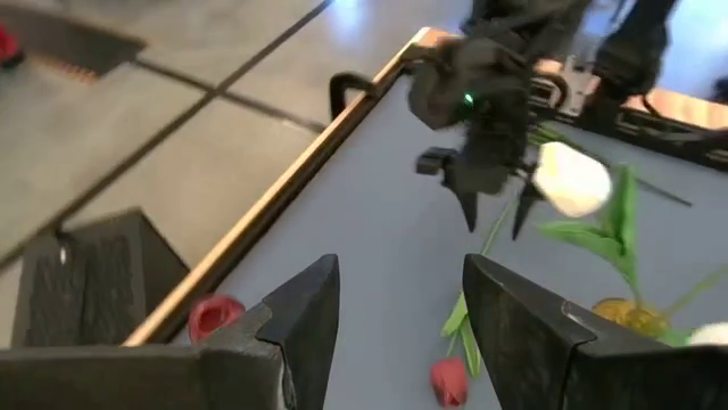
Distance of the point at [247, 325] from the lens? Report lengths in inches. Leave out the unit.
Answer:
2.6
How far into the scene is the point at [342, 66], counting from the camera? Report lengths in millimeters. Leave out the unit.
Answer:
2261
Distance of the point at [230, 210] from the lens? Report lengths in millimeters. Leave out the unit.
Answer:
1602
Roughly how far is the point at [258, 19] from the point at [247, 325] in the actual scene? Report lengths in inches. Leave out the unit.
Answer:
118.0
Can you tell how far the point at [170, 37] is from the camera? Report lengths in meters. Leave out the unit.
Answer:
2.485
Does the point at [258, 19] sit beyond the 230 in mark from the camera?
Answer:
No.
